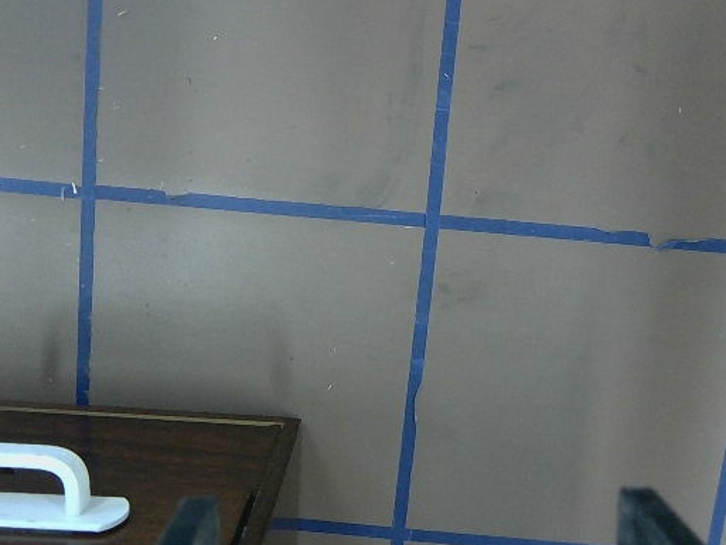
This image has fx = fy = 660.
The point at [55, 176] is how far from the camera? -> 18.2 in
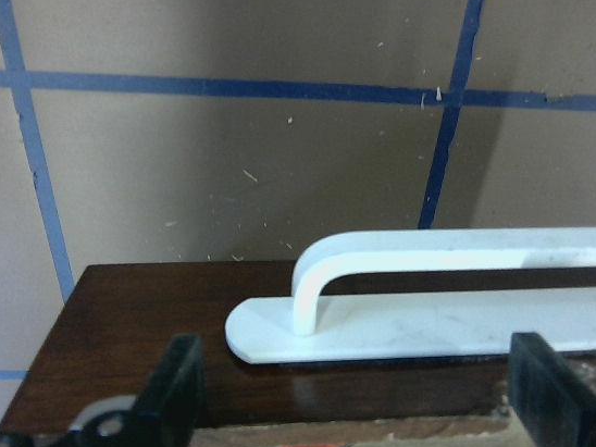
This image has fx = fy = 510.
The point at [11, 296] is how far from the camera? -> 14.0 in
